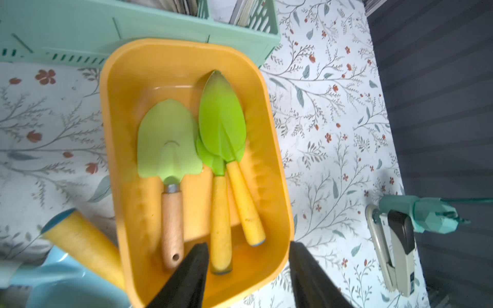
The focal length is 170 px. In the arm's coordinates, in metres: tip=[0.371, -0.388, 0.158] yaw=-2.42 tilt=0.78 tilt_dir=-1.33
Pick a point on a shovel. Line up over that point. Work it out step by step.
Shovel: at (168, 159)
Where the gripper would land: (201, 217)
Offset right in the image ≈ -0.043 m
Offset up in the image ≈ 0.065 m
Image right, in the arm's axes = (cos(yaw), sin(yaw)) = (cos(-2.42), sin(-2.42)) = (-0.751, -0.661)
Image up, in the arm's axes = (-sin(yaw), cos(yaw)) = (0.661, -0.751)
Move = offset right × image right + offset up × image up = -0.043 × (-0.751, -0.661) + 0.065 × (0.661, -0.751) = (0.075, -0.020) m
Target = tip + move = (0.371, -0.388) + (0.075, -0.020) = (0.446, -0.408) m
Length of the move = √(0.075² + (-0.020)²) = 0.078 m
Already lined up (within 0.02 m)? 0.078 ≥ 0.02, so no
